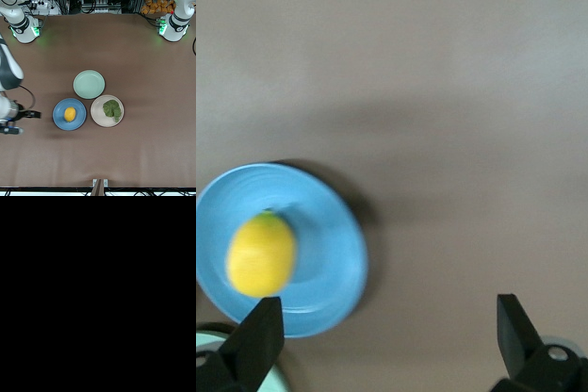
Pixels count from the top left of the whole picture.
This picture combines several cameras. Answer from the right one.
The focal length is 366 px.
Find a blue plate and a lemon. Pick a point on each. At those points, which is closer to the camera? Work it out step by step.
Blue plate: at (329, 255), depth ≈ 39.5 cm
Lemon: at (260, 253), depth ≈ 34.3 cm
Comparison: 34.3 < 39.5
Closer to the camera: lemon
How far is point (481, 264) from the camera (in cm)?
38.2
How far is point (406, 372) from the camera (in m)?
0.424
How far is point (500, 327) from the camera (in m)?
0.143
